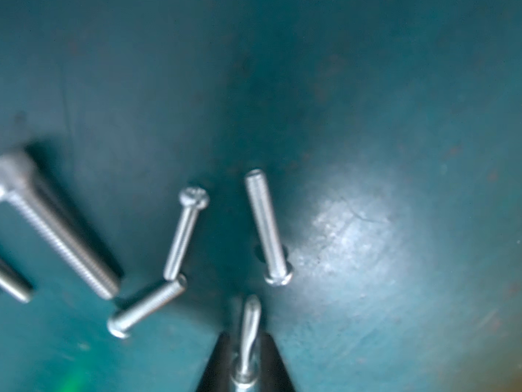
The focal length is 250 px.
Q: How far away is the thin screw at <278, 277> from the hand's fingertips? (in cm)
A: 3.4 centimetres
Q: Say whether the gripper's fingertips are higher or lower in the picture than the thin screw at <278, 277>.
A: lower
